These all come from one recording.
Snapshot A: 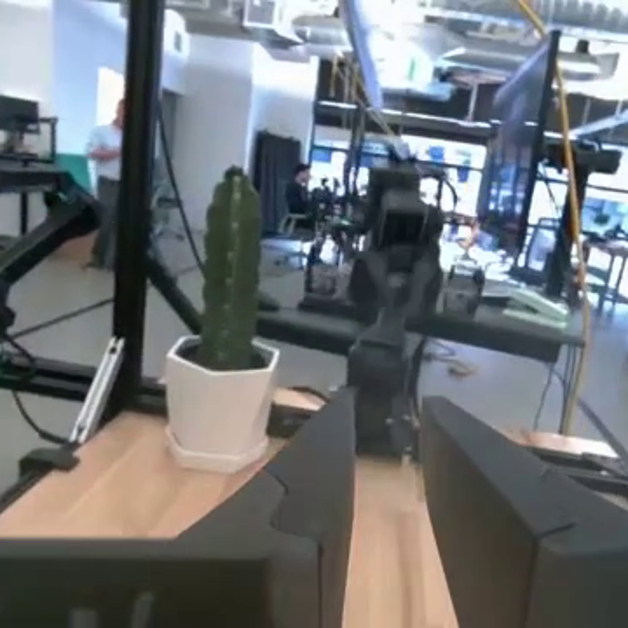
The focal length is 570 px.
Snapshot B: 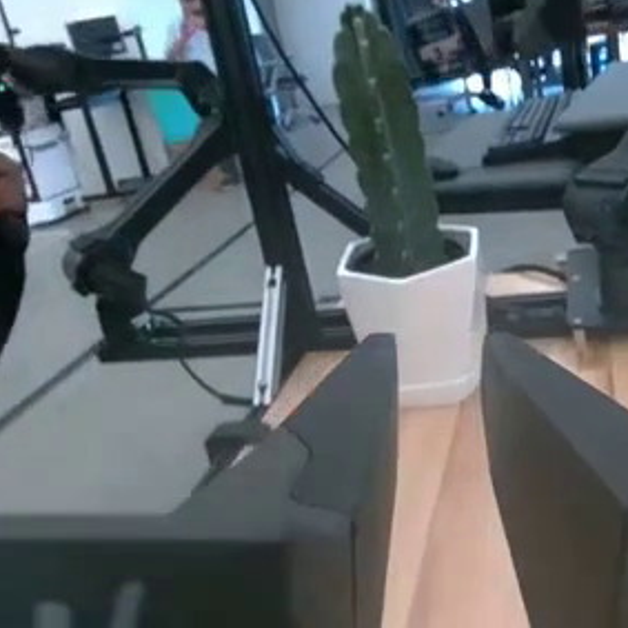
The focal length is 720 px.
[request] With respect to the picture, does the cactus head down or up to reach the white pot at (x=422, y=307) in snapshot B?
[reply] down
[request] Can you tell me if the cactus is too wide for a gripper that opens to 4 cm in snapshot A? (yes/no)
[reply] yes
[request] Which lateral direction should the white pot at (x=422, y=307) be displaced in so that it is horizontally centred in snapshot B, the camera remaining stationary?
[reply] left
